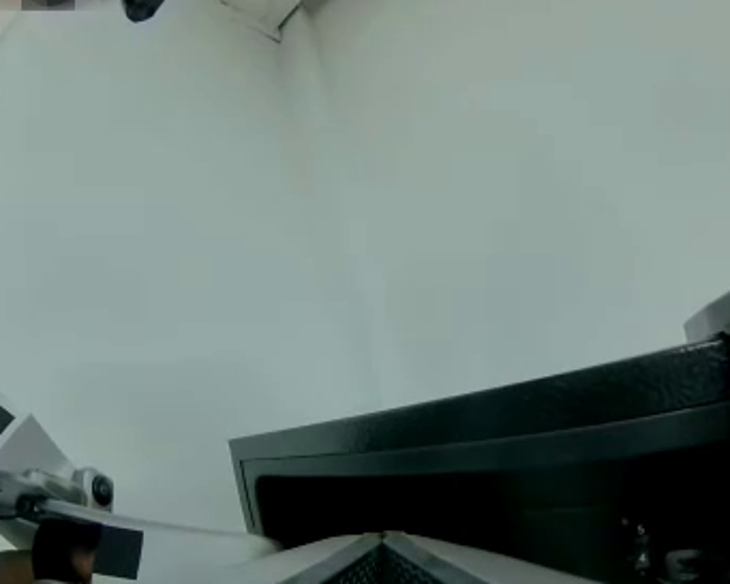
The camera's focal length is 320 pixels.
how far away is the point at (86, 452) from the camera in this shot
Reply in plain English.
I'd say 35.9 centimetres.
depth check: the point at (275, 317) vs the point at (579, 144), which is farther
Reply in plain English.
The point at (275, 317).
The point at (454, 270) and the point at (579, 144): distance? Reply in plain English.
Roughly 32.5 centimetres.
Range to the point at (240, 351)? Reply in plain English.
62.5 centimetres.
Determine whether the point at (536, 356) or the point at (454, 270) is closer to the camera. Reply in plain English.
Pretty sure it's the point at (536, 356).
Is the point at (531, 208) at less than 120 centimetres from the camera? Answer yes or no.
yes
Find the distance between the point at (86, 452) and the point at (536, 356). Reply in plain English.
Best guess: 73.6 centimetres.
